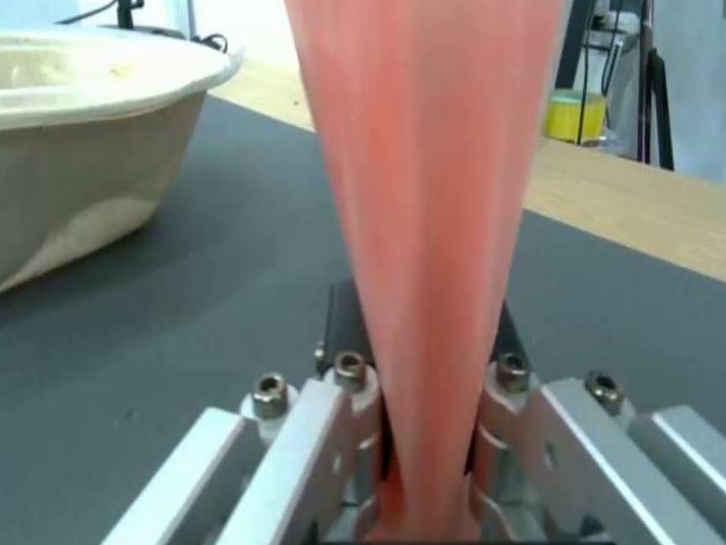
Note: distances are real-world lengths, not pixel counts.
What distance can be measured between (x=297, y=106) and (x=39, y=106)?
0.382 meters

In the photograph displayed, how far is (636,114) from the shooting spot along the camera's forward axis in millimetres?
1972

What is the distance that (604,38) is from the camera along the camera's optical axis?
4.364 ft

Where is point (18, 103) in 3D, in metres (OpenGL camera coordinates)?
(-0.120, 0.044, -0.144)

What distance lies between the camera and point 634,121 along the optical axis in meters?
1.985

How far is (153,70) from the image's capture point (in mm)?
251

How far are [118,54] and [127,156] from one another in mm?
102

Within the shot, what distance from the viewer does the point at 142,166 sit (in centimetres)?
19.9

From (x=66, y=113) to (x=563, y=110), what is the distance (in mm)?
753

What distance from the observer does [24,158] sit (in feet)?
0.507

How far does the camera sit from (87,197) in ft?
0.607

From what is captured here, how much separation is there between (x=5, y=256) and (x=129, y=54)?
12.7cm

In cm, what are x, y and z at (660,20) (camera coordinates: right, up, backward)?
(142.8, 90.8, -191.3)

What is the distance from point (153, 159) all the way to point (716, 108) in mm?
2505

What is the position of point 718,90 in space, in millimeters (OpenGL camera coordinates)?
(1668, 641, -1860)

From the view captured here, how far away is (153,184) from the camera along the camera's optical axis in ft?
0.706

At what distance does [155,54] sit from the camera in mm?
254
